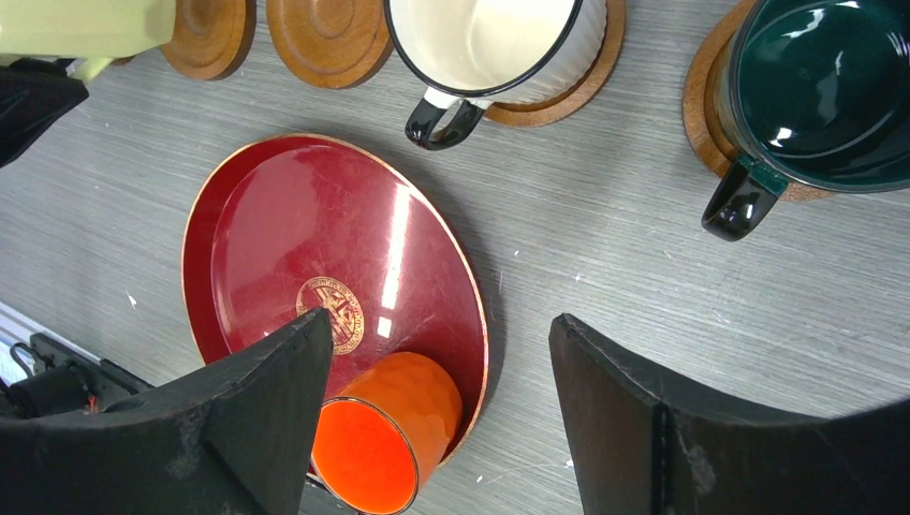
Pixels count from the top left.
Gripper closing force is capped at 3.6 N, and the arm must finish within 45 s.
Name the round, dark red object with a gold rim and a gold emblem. It is a round tray.
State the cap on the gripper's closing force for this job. 3.6 N
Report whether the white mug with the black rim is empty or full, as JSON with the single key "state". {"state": "empty"}
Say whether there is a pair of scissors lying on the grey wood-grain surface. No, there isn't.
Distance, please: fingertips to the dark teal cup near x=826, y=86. About 9.0 in
